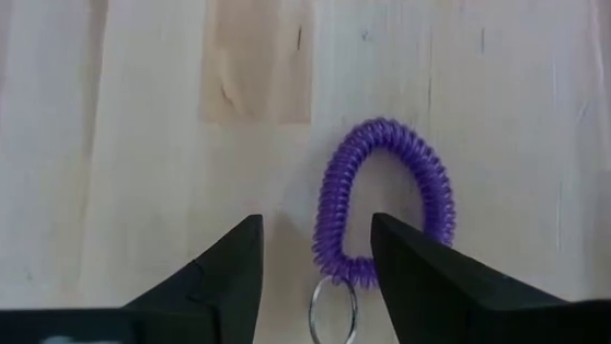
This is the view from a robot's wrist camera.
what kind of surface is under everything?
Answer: a light wooden surface
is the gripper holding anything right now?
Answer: it doesn't look like it's gripping anything, as its black fingers are open over the coiled loop.
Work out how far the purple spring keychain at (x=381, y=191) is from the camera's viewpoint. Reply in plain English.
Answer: 12.6 centimeters or so.
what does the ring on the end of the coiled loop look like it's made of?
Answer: it looks like shiny metal.
